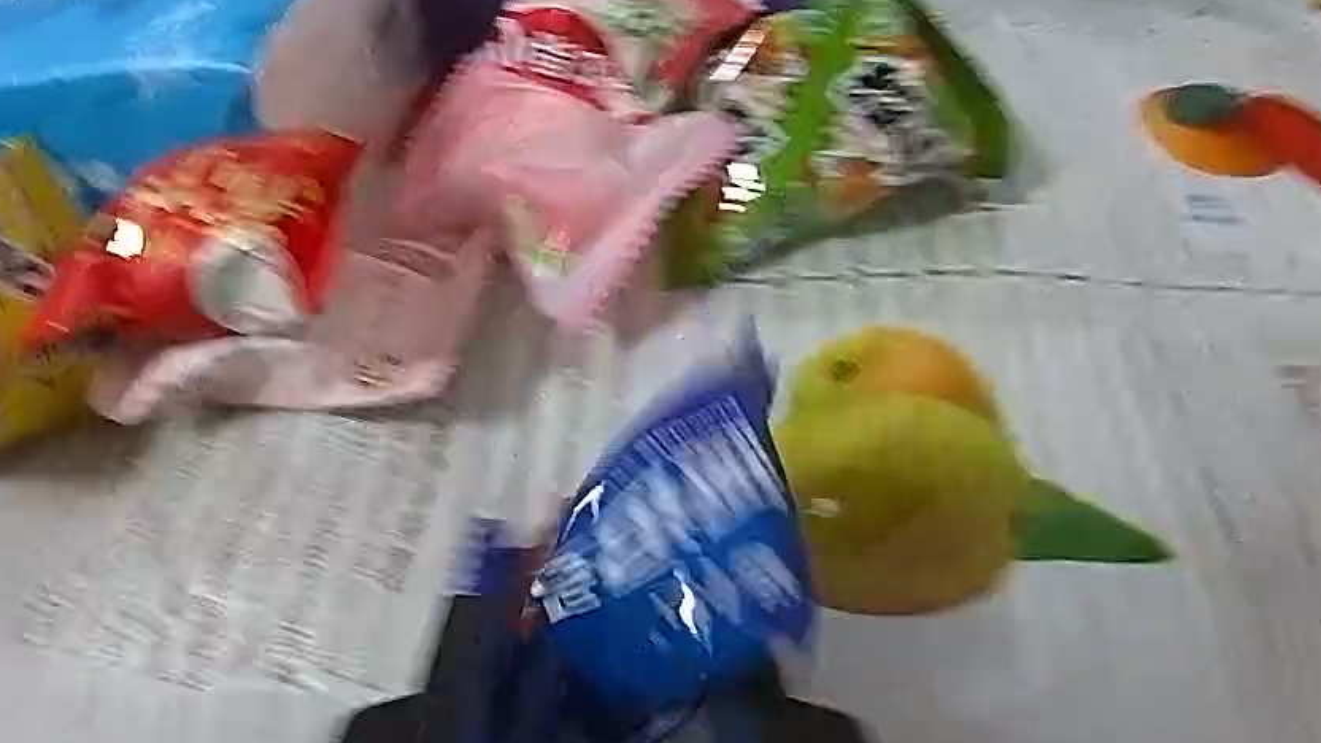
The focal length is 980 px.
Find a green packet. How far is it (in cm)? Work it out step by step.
Location: (851, 103)
Edge pixels: (771, 15), (848, 227)
Size in the image = sqrt((848 - 771)**2 + (227 - 15)**2) = 226 px
Physical size ~ 4.6 cm
Distance from the camera = focal length * physical size / size in the image = 980 * 4.6 / 226 = 19.9 cm
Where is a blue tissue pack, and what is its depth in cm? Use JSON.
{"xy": [127, 46], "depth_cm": 18.2}
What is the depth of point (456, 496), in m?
0.167
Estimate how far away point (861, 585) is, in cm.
14.7
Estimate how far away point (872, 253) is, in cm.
20.0
